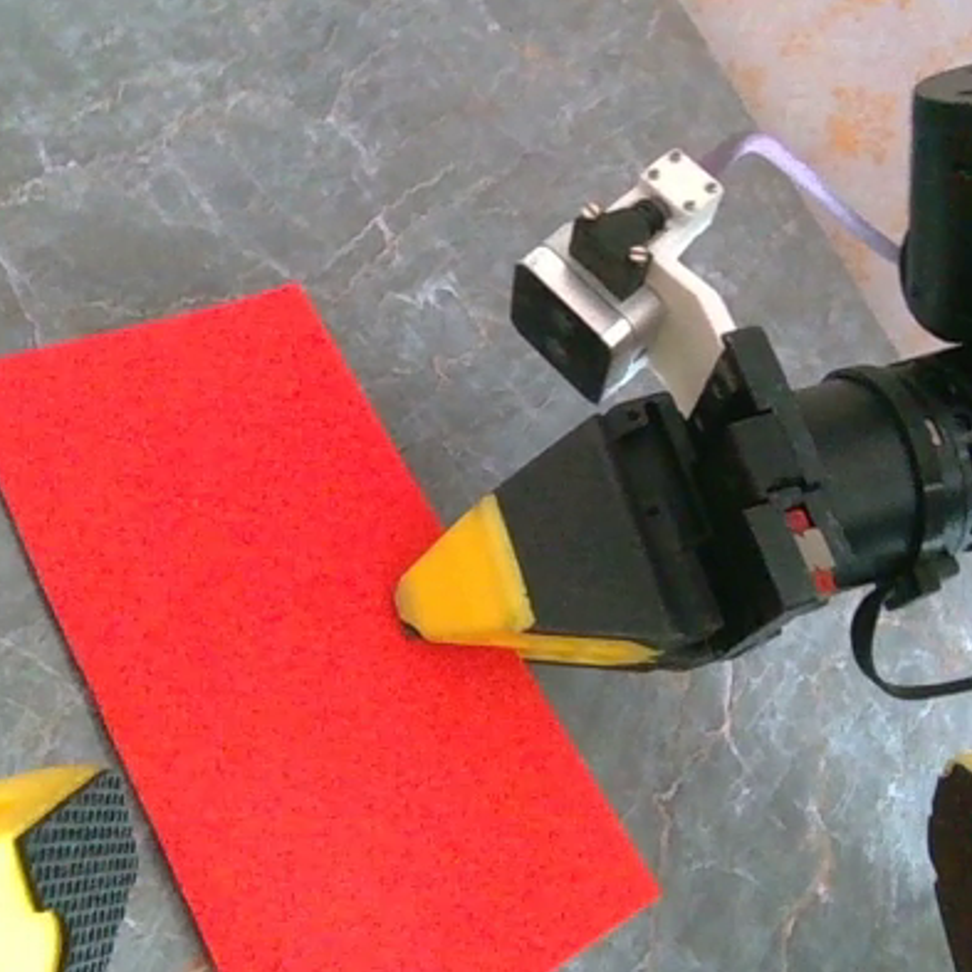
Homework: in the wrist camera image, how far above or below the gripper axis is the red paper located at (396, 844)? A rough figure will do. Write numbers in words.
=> Down eleven centimetres.
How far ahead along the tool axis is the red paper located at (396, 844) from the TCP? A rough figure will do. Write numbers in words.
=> Ten centimetres.
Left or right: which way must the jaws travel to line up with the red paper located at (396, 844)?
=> Left.
